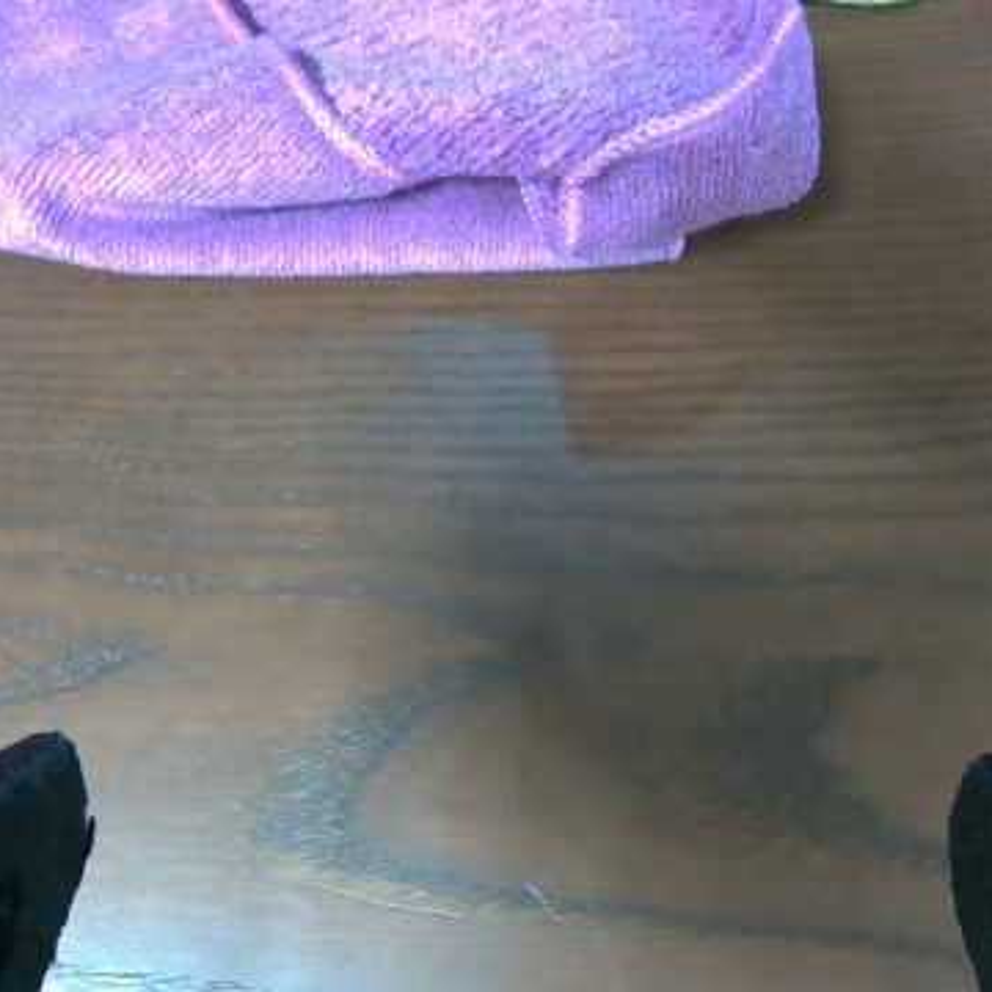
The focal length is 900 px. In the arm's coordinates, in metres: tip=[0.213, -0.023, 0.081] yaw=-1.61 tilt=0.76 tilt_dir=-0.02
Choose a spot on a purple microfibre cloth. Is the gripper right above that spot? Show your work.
Purple microfibre cloth: pixel (144, 136)
Going straight down, the gripper lands at: (525, 808)
Error right in the image ≈ -0.081 m
Error up in the image ≈ 0.137 m
Image right, in the arm's axes = (cos(yaw), sin(yaw)) = (cos(-1.61), sin(-1.61)) = (-0.039, -0.999)
Image up, in the arm's axes = (-sin(yaw), cos(yaw)) = (0.999, -0.039)
Move = error right × image right + error up × image up = -0.081 × (-0.039, -0.999) + 0.137 × (0.999, -0.039) = (0.140, 0.076) m
New position = tip + move = (0.213, -0.023) + (0.140, 0.076) = (0.353, 0.053) m
Distance to move = √(0.140² + 0.076²) = 0.159 m
Lined up (within 0.02 m)? 0.159 ≥ 0.02, so no
